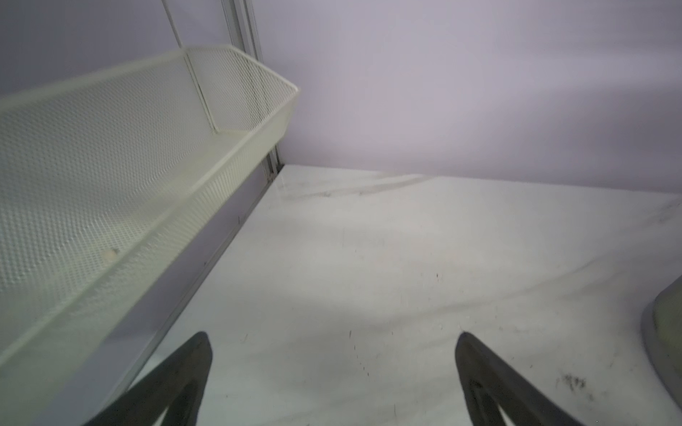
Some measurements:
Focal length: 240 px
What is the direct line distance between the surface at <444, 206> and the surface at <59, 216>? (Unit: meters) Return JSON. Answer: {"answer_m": 0.446}
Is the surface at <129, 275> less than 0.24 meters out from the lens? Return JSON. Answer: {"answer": true}
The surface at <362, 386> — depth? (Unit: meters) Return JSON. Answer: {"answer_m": 0.229}
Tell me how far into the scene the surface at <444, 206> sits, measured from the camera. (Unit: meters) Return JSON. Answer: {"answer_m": 0.405}
